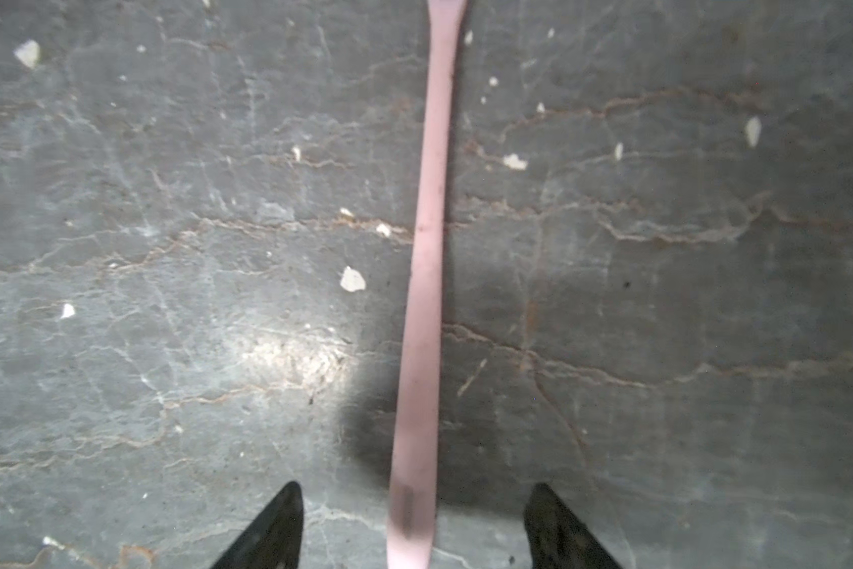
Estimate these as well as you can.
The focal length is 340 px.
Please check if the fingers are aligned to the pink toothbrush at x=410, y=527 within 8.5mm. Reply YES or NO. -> NO
